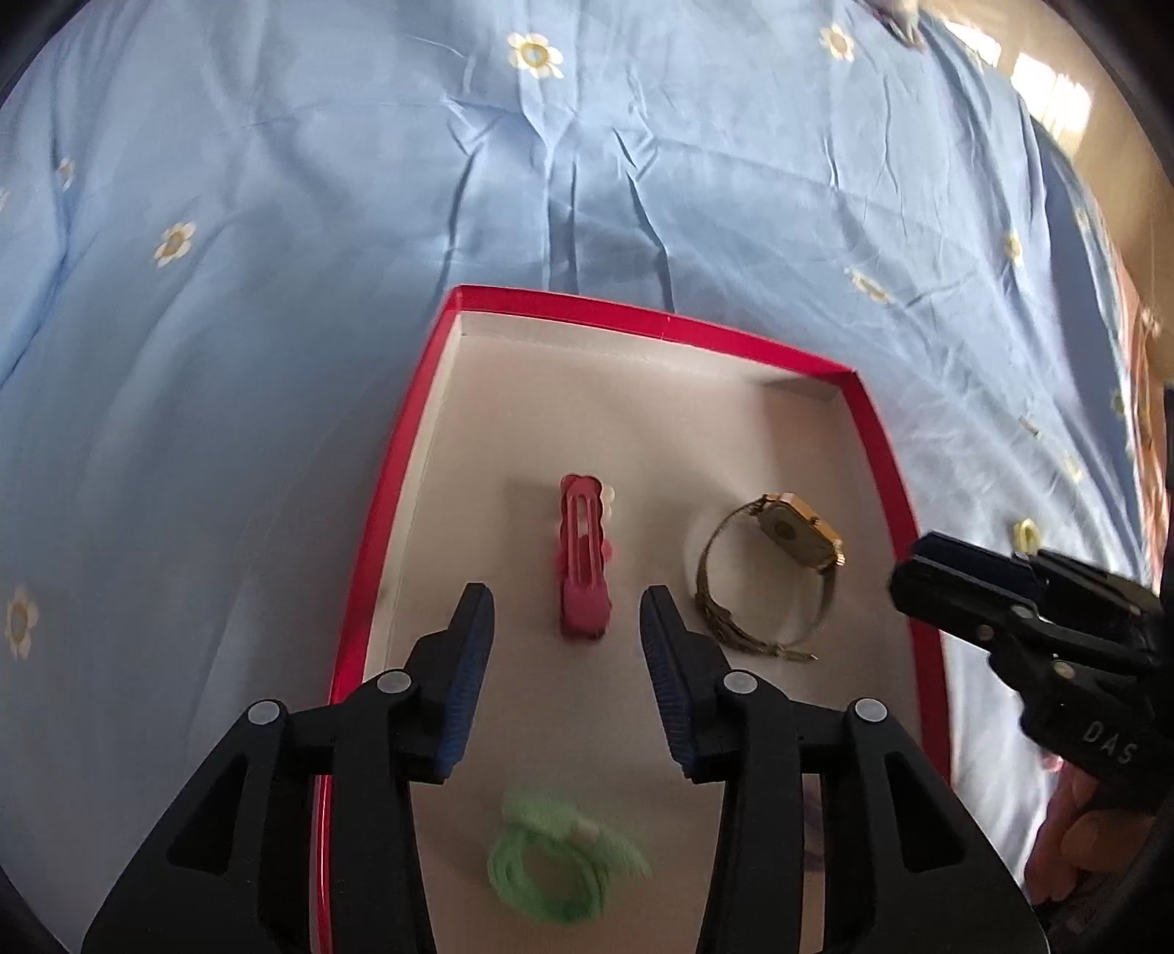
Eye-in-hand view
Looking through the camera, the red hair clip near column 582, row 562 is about 145mm away.
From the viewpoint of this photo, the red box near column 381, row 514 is 127mm away.
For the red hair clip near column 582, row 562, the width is 17mm.
